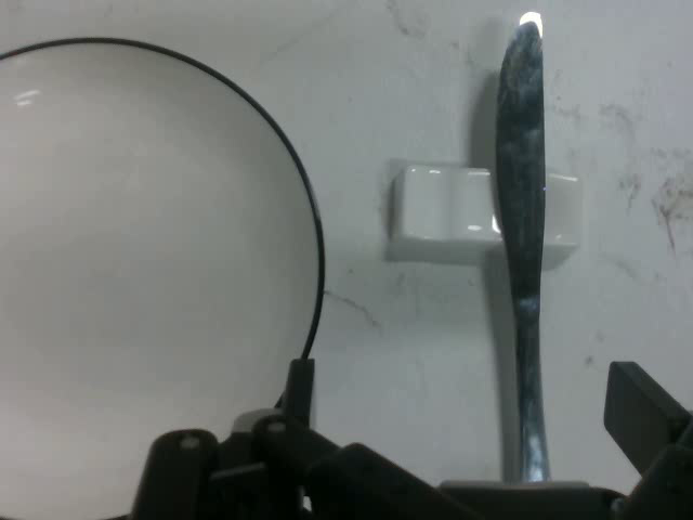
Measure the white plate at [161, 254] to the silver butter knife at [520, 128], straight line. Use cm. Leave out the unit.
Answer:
14.7
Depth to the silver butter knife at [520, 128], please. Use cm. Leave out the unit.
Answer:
24.9
